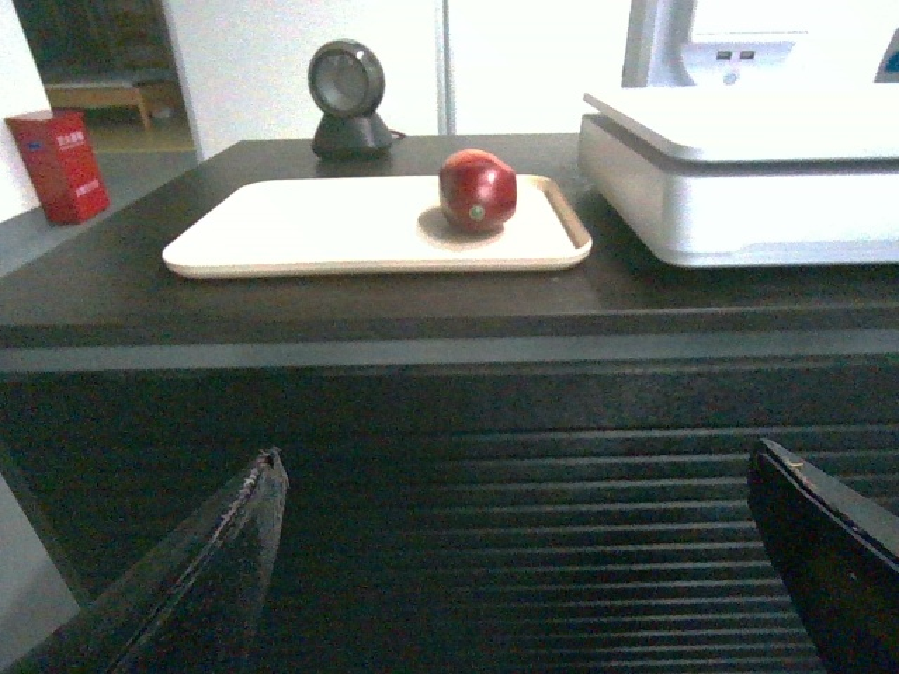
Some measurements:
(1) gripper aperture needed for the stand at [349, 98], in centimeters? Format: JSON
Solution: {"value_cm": 8.1}
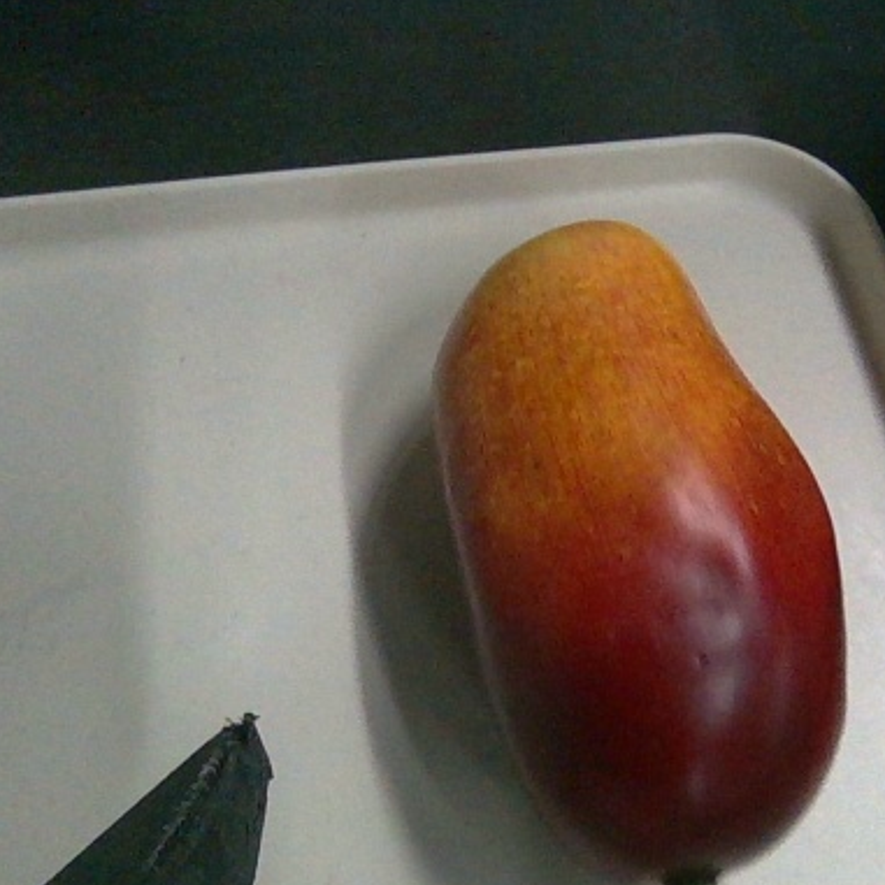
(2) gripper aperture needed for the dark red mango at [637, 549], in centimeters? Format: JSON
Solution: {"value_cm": 5.4}
